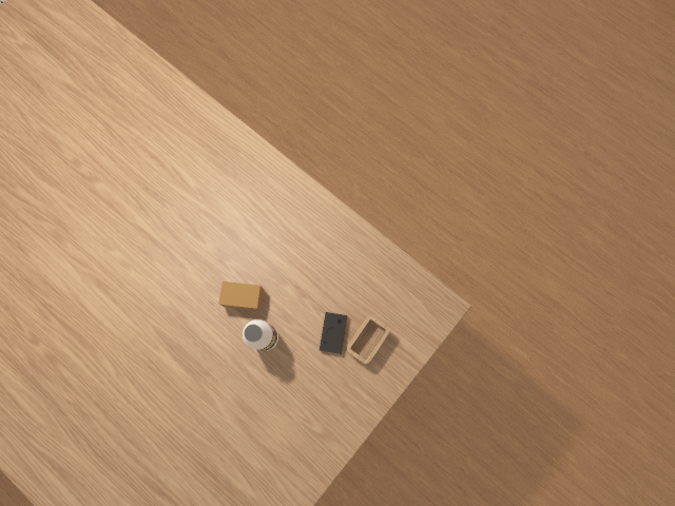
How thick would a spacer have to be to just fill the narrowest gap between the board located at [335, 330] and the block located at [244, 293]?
Around 13 centimetres.
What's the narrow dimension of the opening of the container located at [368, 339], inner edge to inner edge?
Around 4 centimetres.
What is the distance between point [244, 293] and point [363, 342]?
Around 26 centimetres.
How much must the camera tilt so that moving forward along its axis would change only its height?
Around 13°.
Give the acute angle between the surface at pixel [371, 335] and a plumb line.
Around 89°.
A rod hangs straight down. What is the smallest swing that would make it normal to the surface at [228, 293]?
Around 0°.
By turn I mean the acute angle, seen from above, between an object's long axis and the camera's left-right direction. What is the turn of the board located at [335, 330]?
Around 81°.
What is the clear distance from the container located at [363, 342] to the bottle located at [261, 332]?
Around 14 centimetres.
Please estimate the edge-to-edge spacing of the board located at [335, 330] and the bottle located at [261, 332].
Around 9 centimetres.
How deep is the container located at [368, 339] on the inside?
Around 3 centimetres.
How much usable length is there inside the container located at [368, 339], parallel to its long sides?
Around 7 centimetres.
